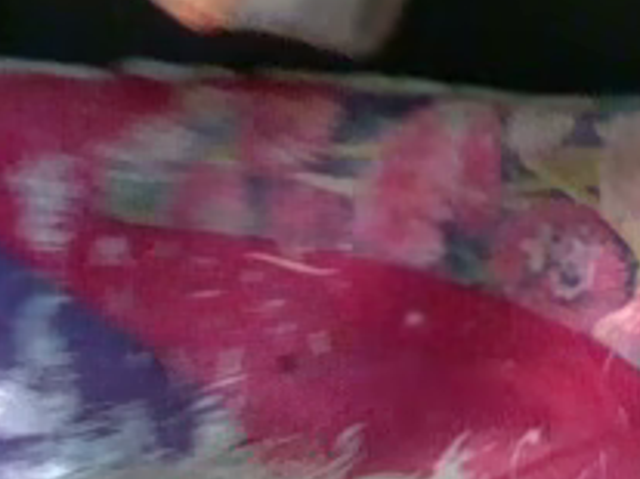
whats closer to the camera the point at <486, 112> or the point at <579, 78>
Options: the point at <579, 78> | the point at <486, 112>
-> the point at <486, 112>
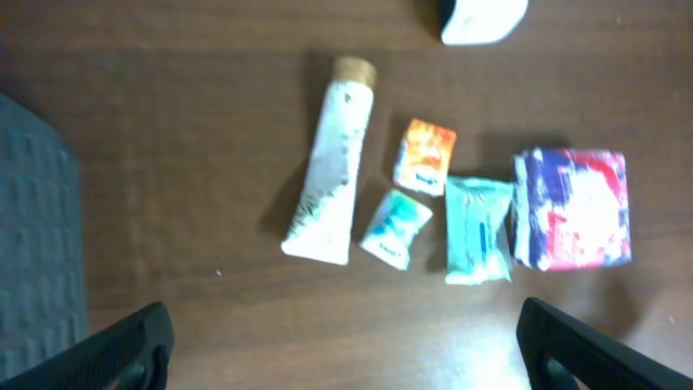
whats closer to the camera the point at <675, 158> or the point at <460, 351>
Options: the point at <460, 351> | the point at <675, 158>
-> the point at <460, 351>
